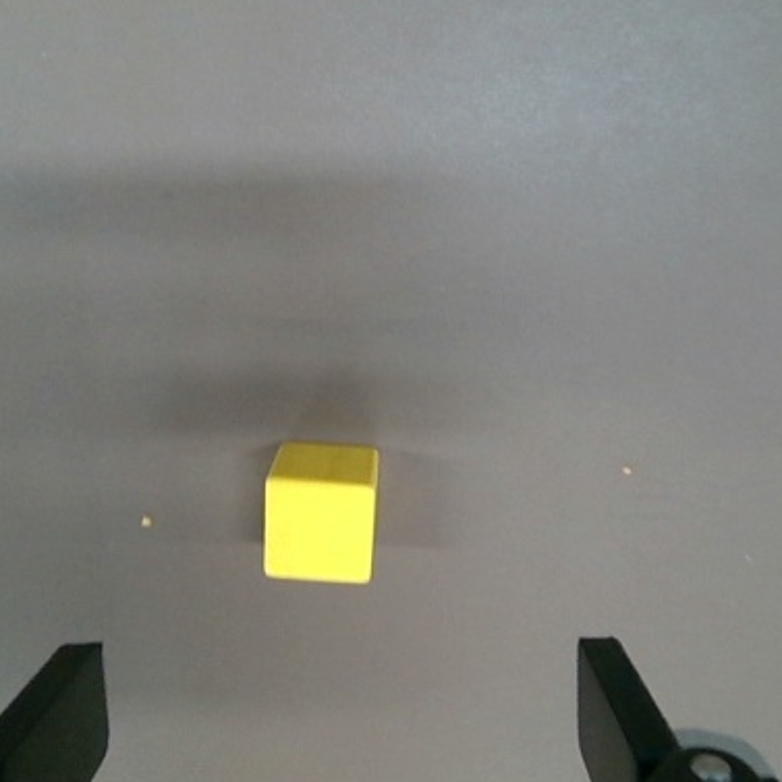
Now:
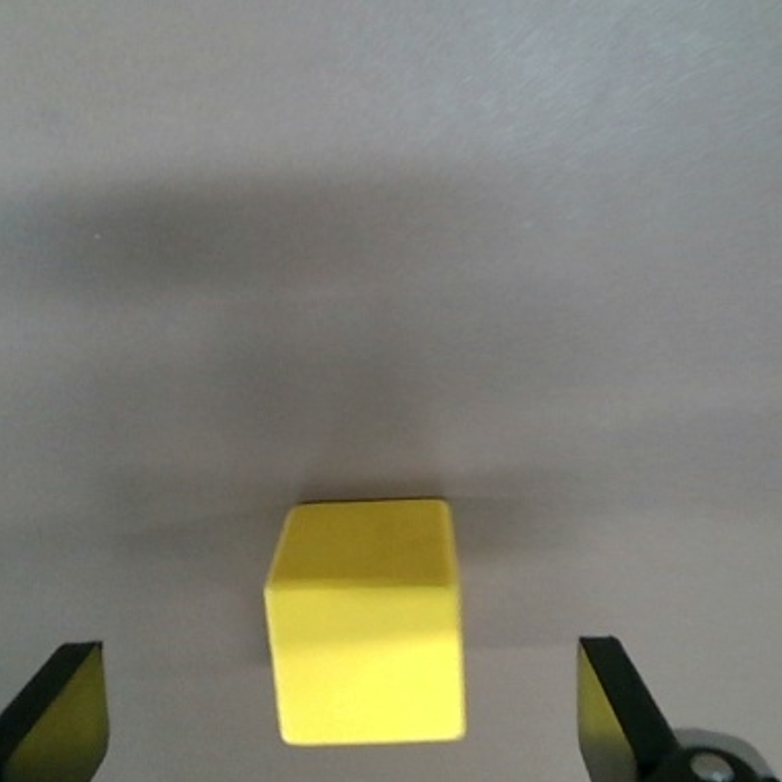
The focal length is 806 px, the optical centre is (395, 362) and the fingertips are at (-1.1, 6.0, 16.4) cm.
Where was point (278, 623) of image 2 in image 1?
[271, 500]
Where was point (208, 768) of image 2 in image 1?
[209, 604]
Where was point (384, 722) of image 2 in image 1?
[325, 566]
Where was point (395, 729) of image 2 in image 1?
[331, 570]
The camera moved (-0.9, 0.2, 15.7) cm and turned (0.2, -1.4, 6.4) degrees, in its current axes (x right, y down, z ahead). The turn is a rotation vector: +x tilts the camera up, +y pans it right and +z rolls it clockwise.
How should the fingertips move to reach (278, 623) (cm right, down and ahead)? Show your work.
In image 1: (271, 500)
Lens distortion: small
With the camera's turn undone = (271, 500) rotated by (-0.2, 1.4, -6.4) degrees = (307, 514)
Shift in y = 514 - 623 = -109 px
Pixels from centre = 514 - 362 = 152 px
Depth = (focal length * move down - pixels from centre * move ahead) / shift = (806 * 0.2 - 152 * 15.7) / (-109) = (161.2 - 2386.4) / (-109) = -2225.2 / (-109) = 20.4 cm
Right of the camera = (x - centre x) * depth / focal length = (278 - 395) * 20.4 / 806 = -3.0 cm
Down from the camera = (y - centre y) * depth / focal length = (623 - 362) * 20.4 / 806 = 6.6 cm
Offset = (right, down, depth) - fingertips = (-3.0, 6.6, 20.4) - (-1.1, 6.0, 16.4) = (-1.9, 0.6, 4.0) cm
Between the fingers? no
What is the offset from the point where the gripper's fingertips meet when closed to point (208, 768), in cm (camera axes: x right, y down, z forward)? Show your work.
In image 1: (209, 604)
Lens distortion: small
With the camera's turn undone = (209, 604) rotated by (-0.2, 1.4, -6.4) degrees = (258, 624)
Shift in y = 624 - 768 = -144 px
Pixels from centre = 624 - 362 = 262 px
Depth = (focal length * move down - pixels from centre * move ahead) / shift = (806 * 0.2 - 262 * 15.7) / (-144) = (161.2 - 4113.4) / (-144) = -3952.2 / (-144) = 27.4 cm
Right of the camera ≈ -6.4 cm
Down from the camera ≈ 14.0 cm
Offset = (right, down, depth) - fingertips = (-6.4, 14.0, 27.4) - (-1.1, 6.0, 16.4) = (-5.3, 8.0, 11.0) cm
Between the fingers? no
